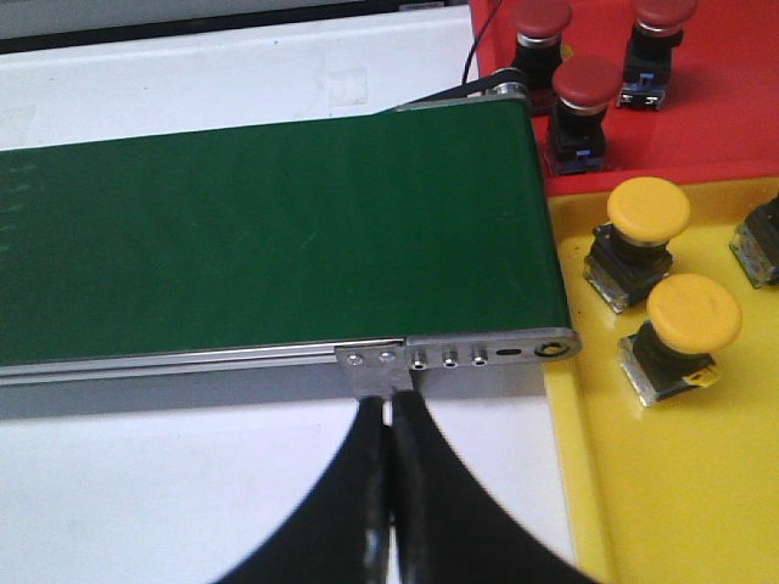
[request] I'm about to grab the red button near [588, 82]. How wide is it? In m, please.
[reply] Around 0.037 meters
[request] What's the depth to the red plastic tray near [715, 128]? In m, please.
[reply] Around 0.408 meters
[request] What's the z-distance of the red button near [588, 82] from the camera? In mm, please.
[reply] Around 337 millimeters
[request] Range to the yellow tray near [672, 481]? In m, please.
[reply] Around 0.299 meters
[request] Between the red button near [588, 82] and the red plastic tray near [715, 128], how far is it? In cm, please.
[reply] Around 13.0 centimeters
